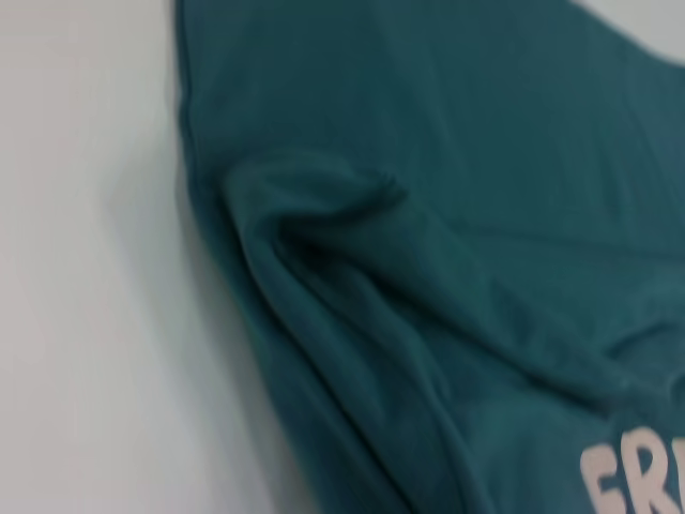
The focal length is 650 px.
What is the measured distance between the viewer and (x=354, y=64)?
316 mm

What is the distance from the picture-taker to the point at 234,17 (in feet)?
0.916

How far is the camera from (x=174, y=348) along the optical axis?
20.3 cm

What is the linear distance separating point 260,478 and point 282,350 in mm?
42

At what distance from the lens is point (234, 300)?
0.225 meters

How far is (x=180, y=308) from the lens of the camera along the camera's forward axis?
21.0 cm

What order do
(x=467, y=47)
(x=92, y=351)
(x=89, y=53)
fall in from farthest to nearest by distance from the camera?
1. (x=467, y=47)
2. (x=89, y=53)
3. (x=92, y=351)

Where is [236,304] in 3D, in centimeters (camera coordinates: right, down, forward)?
(-3.4, 1.5, 22.5)

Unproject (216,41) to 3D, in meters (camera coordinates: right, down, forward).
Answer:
(-0.048, -0.090, 0.269)

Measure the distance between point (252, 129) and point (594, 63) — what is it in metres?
0.298

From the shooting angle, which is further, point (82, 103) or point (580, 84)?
point (580, 84)

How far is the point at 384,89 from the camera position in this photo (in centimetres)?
32.2

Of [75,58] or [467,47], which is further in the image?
[467,47]

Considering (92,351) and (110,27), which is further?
(110,27)

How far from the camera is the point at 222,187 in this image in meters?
0.240

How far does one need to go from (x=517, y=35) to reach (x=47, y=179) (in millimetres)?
313

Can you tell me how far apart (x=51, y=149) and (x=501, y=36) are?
29.0cm

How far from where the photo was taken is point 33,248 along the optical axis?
0.192 metres

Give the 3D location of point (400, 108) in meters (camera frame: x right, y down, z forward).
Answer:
(0.032, -0.075, 0.323)

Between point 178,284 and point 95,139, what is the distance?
0.056 m

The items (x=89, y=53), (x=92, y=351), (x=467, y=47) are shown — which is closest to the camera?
(x=92, y=351)

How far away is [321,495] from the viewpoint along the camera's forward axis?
0.702ft

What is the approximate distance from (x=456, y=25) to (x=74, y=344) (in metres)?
0.289
